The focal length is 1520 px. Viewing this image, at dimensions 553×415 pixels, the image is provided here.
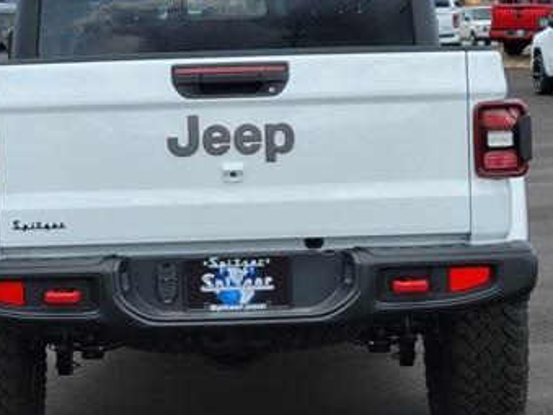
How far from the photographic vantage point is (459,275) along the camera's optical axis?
521 centimetres

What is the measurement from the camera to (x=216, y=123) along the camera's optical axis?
17.0 feet

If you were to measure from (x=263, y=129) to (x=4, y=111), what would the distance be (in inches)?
34.7

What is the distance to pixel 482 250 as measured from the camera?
17.2ft

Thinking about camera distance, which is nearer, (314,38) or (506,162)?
(506,162)

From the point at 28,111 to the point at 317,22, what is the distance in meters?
1.64

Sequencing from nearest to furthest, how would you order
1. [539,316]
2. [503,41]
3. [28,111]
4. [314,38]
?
[28,111] < [314,38] < [539,316] < [503,41]

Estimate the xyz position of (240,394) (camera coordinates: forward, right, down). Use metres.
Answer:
(6.92, -0.16, 0.85)

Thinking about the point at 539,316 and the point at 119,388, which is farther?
the point at 539,316

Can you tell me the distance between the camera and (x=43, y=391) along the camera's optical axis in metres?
5.94

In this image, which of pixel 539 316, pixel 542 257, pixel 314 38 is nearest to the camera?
pixel 314 38

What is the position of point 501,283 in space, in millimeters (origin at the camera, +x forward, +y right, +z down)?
(5223, 762, 257)

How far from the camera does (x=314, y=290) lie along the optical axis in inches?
204

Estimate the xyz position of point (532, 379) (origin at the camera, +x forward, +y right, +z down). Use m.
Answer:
(7.13, 1.18, 0.79)

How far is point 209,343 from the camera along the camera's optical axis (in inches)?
207

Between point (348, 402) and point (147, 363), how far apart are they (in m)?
1.30

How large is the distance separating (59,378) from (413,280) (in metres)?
2.68

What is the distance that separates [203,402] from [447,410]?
1324 millimetres

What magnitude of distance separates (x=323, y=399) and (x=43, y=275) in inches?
80.7

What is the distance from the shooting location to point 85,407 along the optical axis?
6686 millimetres

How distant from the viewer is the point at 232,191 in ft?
17.0

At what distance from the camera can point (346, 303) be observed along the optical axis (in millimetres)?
5132

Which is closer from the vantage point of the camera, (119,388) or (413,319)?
(413,319)
